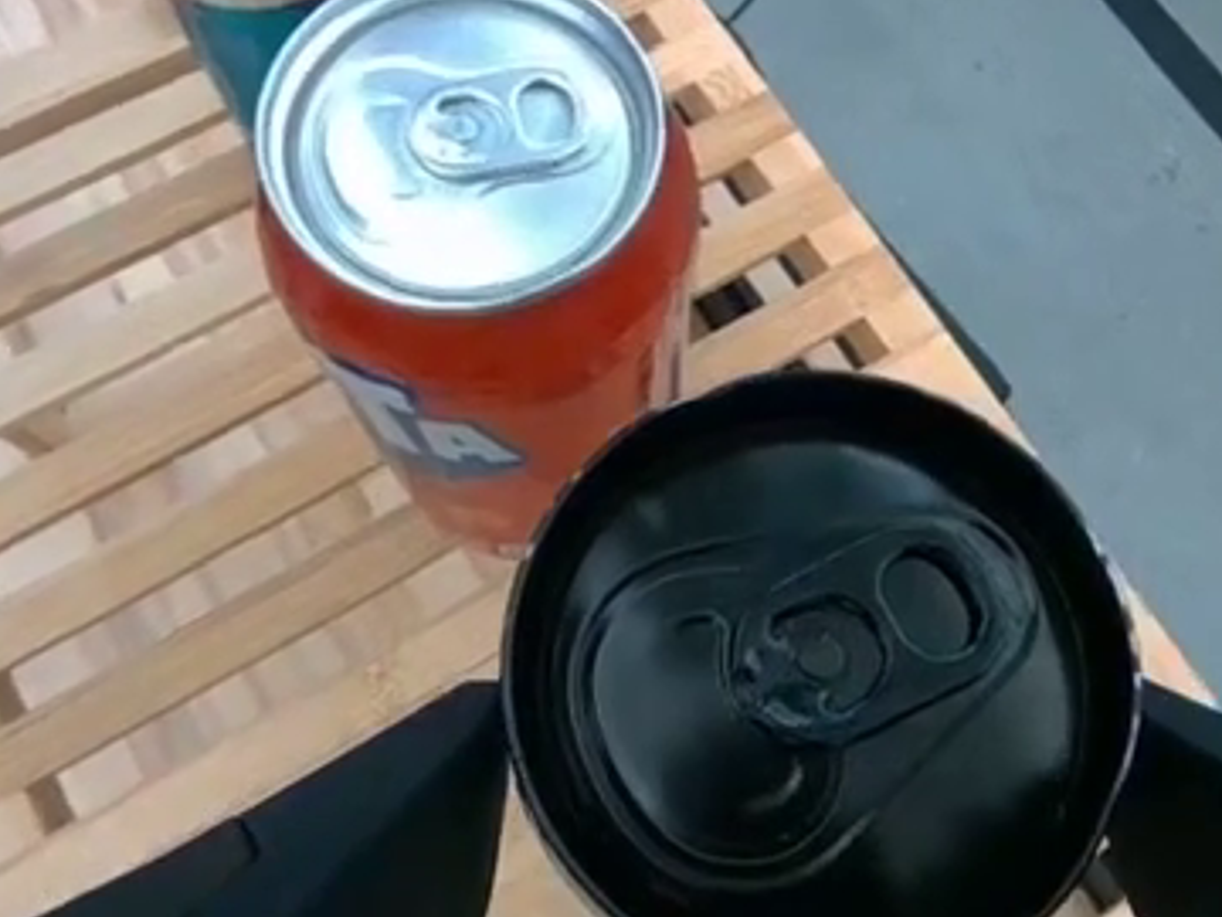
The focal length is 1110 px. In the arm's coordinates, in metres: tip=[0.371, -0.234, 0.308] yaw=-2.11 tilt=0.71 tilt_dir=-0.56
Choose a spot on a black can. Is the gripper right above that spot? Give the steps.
Black can: pixel (819, 677)
Spot straight below the gripper: (816, 722)
Error right in the image ~ -0.002 m
Error up in the image ~ 0.001 m
Image right, in the arm's axes = (cos(yaw), sin(yaw)) = (cos(-2.11), sin(-2.11)) = (-0.513, -0.858)
Image up, in the arm's axes = (-sin(yaw), cos(yaw)) = (0.858, -0.513)
Move = error right * image right + error up * image up = -0.002 * (-0.513, -0.858) + 0.001 * (0.858, -0.513) = (0.002, 0.001) m
Target = tip + move = (0.371, -0.234) + (0.002, 0.001) = (0.373, -0.233) m
Length of the move = sqrt(0.002**2 + 0.001**2) = 0.002 m
Lined up (within 0.02 m)? 0.002 < 0.02, so yes
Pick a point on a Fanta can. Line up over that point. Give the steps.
Fanta can: pixel (463, 236)
Spot straight below the gripper: (816, 722)
Error right in the image ~ -0.043 m
Error up in the image ~ 0.066 m
Image right, in the arm's axes = (cos(yaw), sin(yaw)) = (cos(-2.11), sin(-2.11)) = (-0.513, -0.858)
Image up, in the arm's axes = (-sin(yaw), cos(yaw)) = (0.858, -0.513)
Move = error right * image right + error up * image up = -0.043 * (-0.513, -0.858) + 0.066 * (0.858, -0.513) = (0.079, 0.003) m
Target = tip + move = (0.371, -0.234) + (0.079, 0.003) = (0.450, -0.231) m
Length of the move = sqrt(0.079**2 + 0.003**2) = 0.079 m
Lined up already (within 0.02 m)? 0.079 >= 0.02, so no
